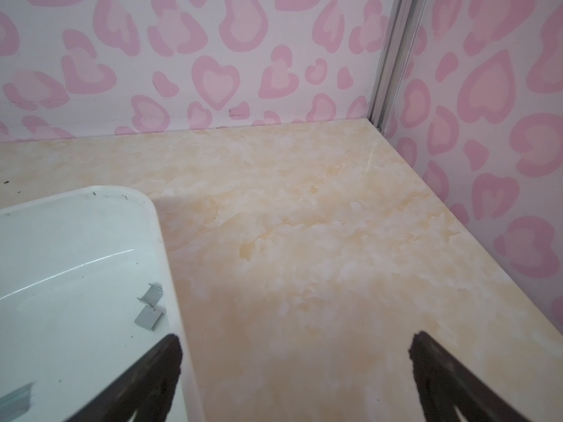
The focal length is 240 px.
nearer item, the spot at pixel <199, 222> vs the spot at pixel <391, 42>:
The spot at pixel <199, 222>
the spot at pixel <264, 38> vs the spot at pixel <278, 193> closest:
The spot at pixel <278, 193>
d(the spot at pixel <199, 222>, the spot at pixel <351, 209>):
17.0cm
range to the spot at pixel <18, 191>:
29.2cm
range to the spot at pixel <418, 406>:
14.9cm
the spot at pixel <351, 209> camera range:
27.2cm
